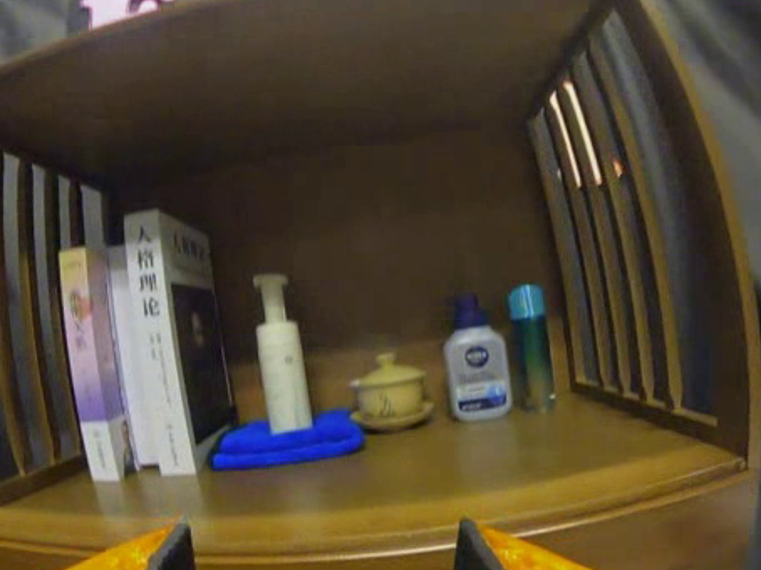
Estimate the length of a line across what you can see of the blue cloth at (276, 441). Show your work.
Actual span ≈ 13.0 cm
Edge pixels: (215, 450), (361, 430)
Apparent span = √((361 - 215)² + (450 - 430)²) = 147 px
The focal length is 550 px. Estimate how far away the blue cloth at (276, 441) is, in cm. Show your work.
Distance = focal length × actual span / apparent span = 550 × 13.0 / 147 = 48.6 cm
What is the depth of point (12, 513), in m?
0.344
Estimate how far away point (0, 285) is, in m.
0.418
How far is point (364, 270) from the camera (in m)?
0.636
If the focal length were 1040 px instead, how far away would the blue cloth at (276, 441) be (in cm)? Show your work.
Distance = focal length × actual span / apparent span = 1040 × 13.0 / 147 = 92.0 cm
